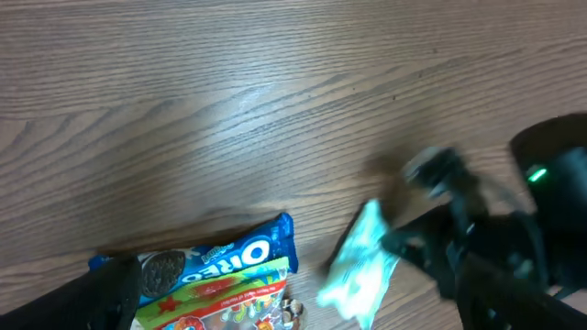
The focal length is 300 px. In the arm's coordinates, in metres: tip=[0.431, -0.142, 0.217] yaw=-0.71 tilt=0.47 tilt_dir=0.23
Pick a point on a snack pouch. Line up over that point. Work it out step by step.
Snack pouch: at (231, 302)
Spot straight below the gripper: (231, 180)
Error right in the image ≈ -0.006 m
Error up in the image ≈ -0.100 m
Image right, in the arm's axes = (cos(yaw), sin(yaw)) = (cos(-0.71), sin(-0.71)) = (0.758, -0.652)
Image up, in the arm's axes = (-sin(yaw), cos(yaw)) = (0.652, 0.758)
Move = error right × image right + error up × image up = -0.006 × (0.758, -0.652) + (-0.100) × (0.652, 0.758) = (-0.070, -0.072) m
Target = tip + move = (0.431, -0.142) + (-0.070, -0.072) = (0.361, -0.214) m
Length of the move = √((-0.070)² + (-0.072)²) = 0.100 m
Lined up already (within 0.02 m)? 0.100 ≥ 0.02, so no
